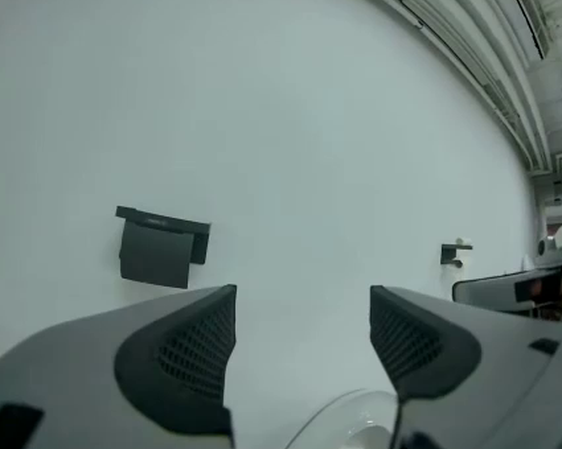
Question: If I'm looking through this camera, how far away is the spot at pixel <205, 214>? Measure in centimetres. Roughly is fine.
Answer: 45 cm

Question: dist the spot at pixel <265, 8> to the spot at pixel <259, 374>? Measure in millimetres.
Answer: 1163 mm

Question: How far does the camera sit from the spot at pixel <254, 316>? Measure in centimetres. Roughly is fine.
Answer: 49 cm

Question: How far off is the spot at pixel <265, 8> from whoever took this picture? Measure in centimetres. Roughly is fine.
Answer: 47 cm

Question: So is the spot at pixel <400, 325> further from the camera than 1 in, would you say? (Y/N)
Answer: Y

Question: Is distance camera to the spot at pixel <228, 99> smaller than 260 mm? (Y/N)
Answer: N

